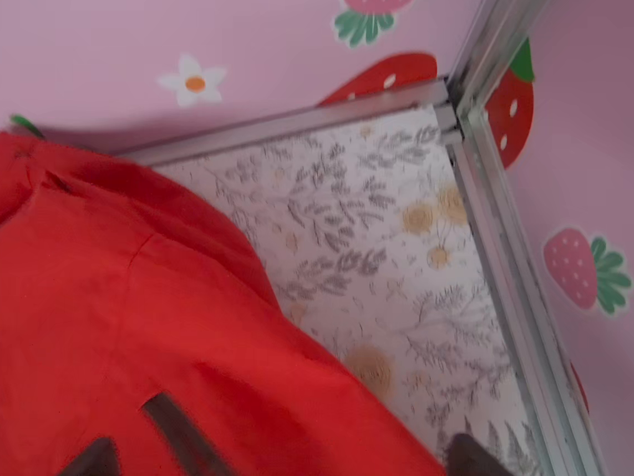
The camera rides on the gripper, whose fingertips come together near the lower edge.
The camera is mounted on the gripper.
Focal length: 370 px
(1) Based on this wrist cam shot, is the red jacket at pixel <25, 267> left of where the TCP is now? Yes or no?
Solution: Yes.
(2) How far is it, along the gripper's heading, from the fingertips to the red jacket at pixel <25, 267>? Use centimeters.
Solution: 19.9 cm.
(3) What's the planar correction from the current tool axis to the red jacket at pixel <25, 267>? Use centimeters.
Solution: Left by 20.7 cm, down by 5.7 cm.
